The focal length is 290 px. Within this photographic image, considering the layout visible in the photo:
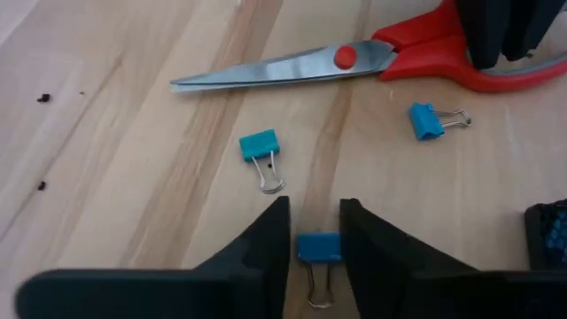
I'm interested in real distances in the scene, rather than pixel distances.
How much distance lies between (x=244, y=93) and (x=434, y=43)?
85 millimetres

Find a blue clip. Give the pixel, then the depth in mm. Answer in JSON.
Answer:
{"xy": [316, 248], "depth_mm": 99}

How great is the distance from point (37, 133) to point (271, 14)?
12.2cm

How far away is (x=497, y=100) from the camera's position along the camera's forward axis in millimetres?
123

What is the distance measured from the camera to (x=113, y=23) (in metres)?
0.148

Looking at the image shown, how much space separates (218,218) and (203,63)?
75 mm

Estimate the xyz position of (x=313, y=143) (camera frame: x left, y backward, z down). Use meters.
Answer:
(-0.012, -0.118, -0.007)

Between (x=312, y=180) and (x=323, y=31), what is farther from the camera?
(x=323, y=31)

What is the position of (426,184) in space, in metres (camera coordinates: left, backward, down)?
(-0.055, -0.111, 0.009)

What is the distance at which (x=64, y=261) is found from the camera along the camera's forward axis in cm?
10.7

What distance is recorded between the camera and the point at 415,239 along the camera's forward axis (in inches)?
2.81

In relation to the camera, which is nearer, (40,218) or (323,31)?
(40,218)

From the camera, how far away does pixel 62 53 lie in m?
0.142

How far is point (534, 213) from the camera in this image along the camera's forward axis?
0.101m

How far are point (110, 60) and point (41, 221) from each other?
0.079m

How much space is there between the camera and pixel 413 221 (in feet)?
0.348

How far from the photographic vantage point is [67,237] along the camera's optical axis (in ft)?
0.362
